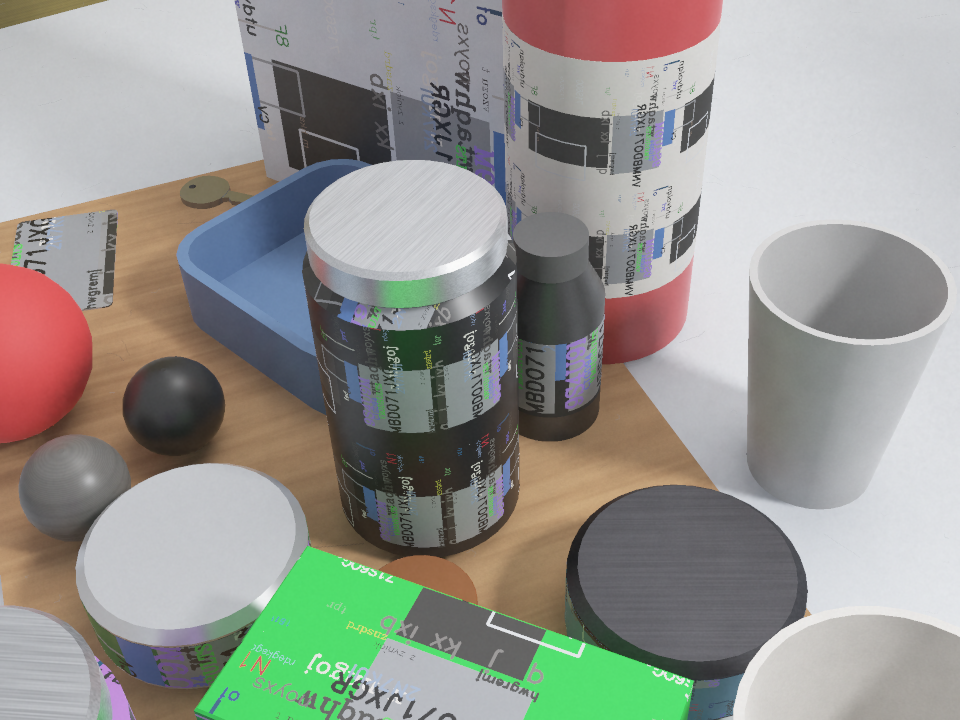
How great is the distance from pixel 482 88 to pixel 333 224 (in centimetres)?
17.8

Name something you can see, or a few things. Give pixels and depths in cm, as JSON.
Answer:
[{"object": "can", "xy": [684, 586], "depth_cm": 40.9}]

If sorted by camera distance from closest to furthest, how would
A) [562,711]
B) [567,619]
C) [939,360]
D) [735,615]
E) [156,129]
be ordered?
[562,711] → [735,615] → [567,619] → [939,360] → [156,129]

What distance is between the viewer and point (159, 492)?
44.9 centimetres

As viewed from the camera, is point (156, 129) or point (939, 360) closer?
point (939, 360)

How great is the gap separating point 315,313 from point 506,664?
0.439 feet

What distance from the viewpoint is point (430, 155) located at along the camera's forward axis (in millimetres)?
584

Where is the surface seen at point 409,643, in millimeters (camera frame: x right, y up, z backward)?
(-21, -84, -349)

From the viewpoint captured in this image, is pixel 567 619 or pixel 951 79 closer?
pixel 567 619

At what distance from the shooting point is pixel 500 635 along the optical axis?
0.35m

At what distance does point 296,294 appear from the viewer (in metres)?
0.59

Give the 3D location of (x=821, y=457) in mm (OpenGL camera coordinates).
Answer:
(132, -38, -454)

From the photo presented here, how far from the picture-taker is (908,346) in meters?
0.41

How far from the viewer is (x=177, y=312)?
0.58 metres

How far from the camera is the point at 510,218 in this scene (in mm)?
528

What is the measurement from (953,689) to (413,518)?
0.20 meters

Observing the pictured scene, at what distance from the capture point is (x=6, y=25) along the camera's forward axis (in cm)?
82.5

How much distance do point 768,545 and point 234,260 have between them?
12.25 inches
